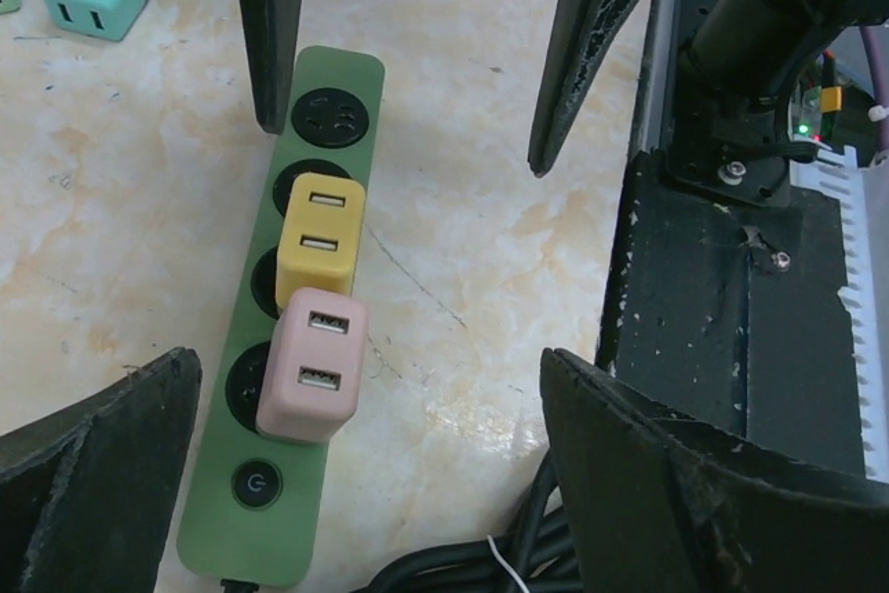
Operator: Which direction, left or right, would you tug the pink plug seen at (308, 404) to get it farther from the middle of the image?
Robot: Left
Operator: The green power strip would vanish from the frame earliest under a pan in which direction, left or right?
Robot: Right
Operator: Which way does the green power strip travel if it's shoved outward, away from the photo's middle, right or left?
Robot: Left
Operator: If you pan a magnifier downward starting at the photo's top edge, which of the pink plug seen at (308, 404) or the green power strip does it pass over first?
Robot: The pink plug
